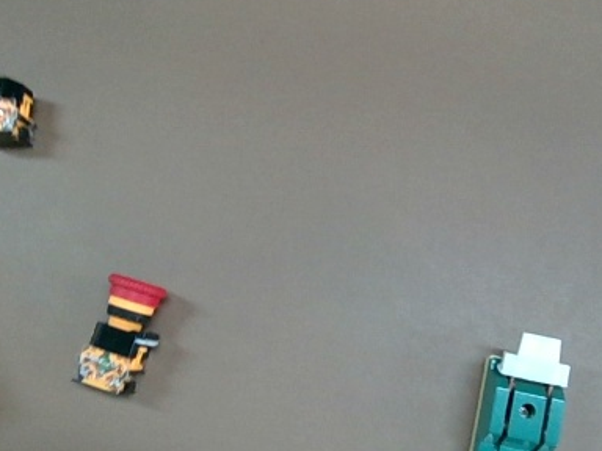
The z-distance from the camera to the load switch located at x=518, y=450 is 33.3cm.
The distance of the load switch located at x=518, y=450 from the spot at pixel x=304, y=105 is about 27.4cm.
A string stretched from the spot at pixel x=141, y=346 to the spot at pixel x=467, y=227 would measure 23.0cm.
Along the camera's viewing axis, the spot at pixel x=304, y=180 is 43.4cm out.
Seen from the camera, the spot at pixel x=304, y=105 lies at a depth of 45.0cm.
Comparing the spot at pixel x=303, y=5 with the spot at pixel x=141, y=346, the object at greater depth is the spot at pixel x=303, y=5.
